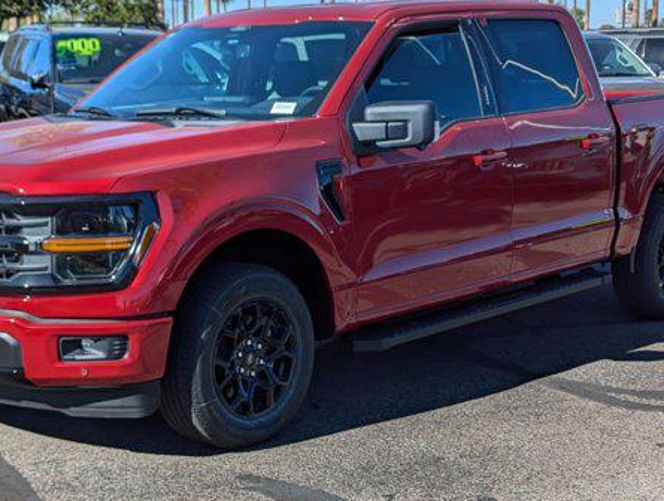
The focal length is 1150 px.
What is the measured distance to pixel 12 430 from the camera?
516cm

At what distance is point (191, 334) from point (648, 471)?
77.4 inches

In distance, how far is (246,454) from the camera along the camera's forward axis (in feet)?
16.2

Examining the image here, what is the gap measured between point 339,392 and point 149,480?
1547 millimetres

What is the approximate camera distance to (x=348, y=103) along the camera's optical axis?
17.4 ft

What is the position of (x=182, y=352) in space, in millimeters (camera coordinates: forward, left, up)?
(4627, 604, -414)

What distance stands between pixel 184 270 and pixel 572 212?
2.76 m

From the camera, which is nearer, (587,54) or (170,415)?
(170,415)

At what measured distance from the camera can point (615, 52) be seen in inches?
549

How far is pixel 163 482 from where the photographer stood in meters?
4.56

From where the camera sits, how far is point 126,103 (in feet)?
19.2

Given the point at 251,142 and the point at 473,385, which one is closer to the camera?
the point at 251,142

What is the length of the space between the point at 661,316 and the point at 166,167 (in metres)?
4.10

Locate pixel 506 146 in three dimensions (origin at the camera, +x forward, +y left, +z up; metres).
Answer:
(5.98, -0.91, 0.54)

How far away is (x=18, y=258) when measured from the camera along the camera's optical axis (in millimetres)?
4445

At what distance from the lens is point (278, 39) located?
5817 millimetres

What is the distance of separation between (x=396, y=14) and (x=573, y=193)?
5.10 ft

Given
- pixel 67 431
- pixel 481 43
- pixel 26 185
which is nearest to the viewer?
pixel 26 185

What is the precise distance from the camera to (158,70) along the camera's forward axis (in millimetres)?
6070

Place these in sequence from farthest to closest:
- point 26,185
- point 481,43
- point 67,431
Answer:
point 481,43
point 67,431
point 26,185

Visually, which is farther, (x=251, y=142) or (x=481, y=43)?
(x=481, y=43)

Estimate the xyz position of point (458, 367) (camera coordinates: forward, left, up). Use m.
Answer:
(6.41, -0.71, -0.65)

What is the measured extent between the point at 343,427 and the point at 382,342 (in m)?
0.43
